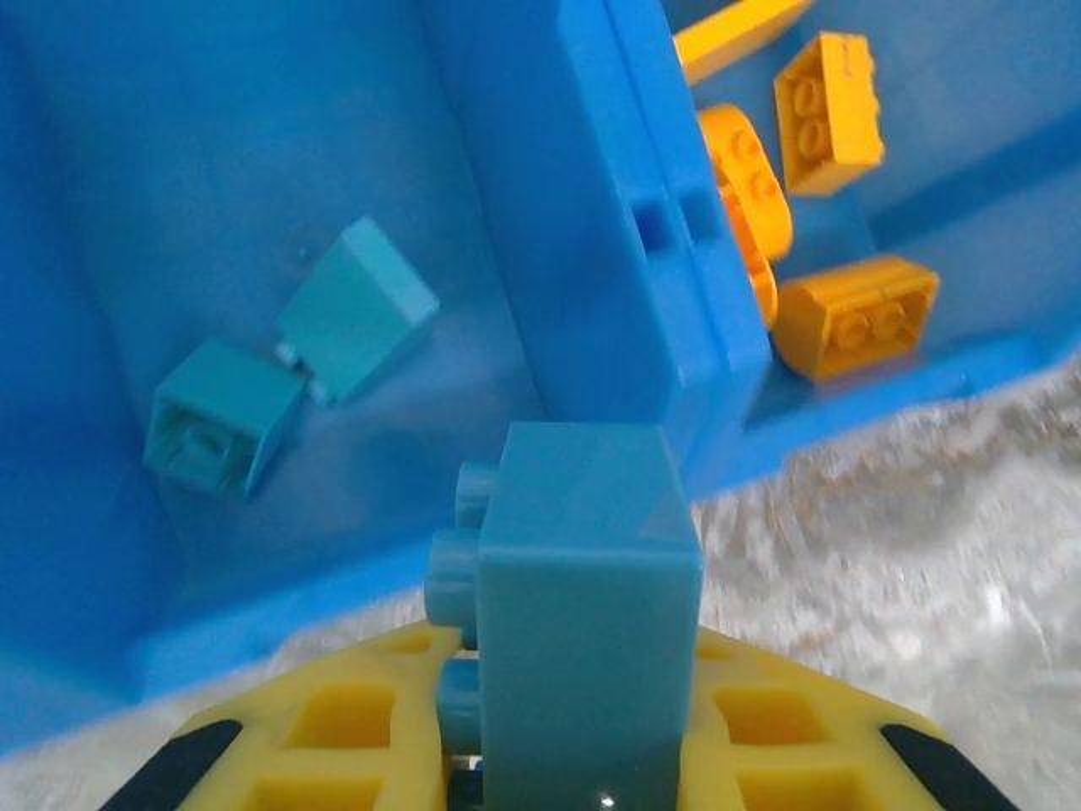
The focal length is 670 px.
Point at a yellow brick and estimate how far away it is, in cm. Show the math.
Position in the image: (828, 102)
Endpoints: (820, 35), (837, 189)
Apparent span = √((837 - 820)² + (189 - 35)²) = 155 px
True span ≈ 5.5 cm
Depth = focal length × true span / apparent span = 670 × 5.5 / 155 = 23.8 cm
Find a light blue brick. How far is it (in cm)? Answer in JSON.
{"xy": [362, 311], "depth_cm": 18.5}
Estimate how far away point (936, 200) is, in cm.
23.4
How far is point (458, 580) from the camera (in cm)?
6.5
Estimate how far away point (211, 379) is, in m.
0.189
